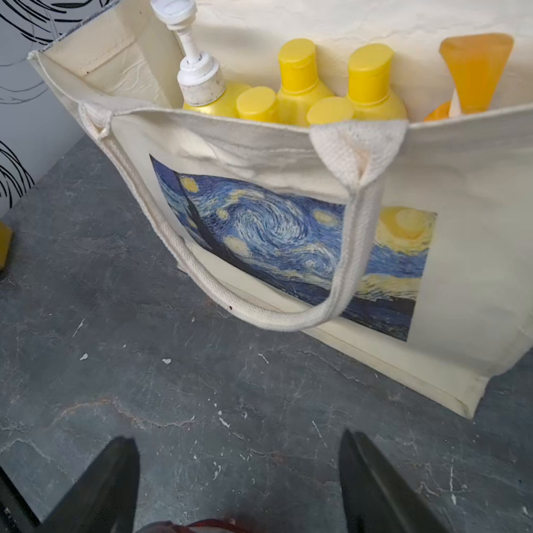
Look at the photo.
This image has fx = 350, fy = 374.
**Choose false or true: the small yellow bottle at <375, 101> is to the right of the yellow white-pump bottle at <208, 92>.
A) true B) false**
A

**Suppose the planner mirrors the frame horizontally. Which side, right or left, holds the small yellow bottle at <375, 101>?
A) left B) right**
A

